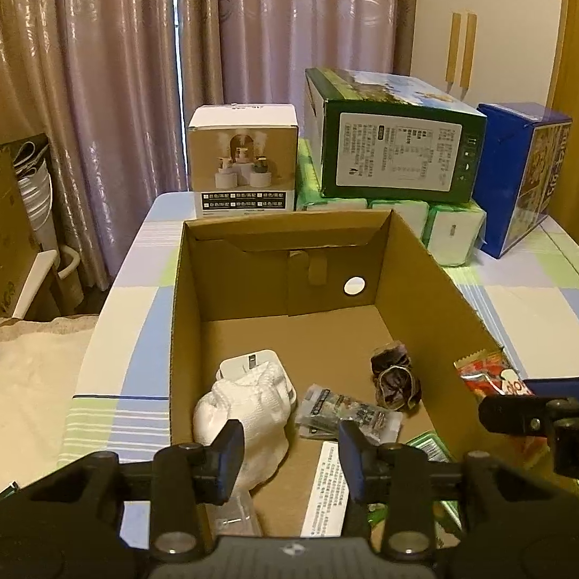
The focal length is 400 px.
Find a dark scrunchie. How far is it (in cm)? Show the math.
Position in the image: (395, 378)
Edge pixels: (390, 345), (401, 411)
Span in pixels = sqrt((401 - 390)**2 + (411 - 345)**2) = 67 px
Real span ~ 6.1 cm
Distance from the camera = focal length * real span / span in pixels = 400 * 6.1 / 67 = 36.4 cm
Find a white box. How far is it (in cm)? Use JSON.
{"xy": [243, 153], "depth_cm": 45.0}
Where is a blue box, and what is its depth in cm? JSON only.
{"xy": [523, 175], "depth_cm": 46.2}
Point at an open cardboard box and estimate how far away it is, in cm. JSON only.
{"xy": [283, 223], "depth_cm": 37.2}
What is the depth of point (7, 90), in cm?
105.4
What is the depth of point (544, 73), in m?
0.547
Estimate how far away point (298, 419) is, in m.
0.342
